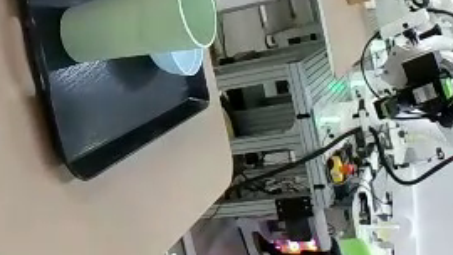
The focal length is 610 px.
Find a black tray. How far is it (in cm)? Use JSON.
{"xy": [109, 108], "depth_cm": 74.2}
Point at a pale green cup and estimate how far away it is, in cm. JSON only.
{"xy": [165, 12], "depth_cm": 59.6}
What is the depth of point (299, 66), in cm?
236.1
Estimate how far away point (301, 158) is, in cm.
228.8
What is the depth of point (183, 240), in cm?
269.0
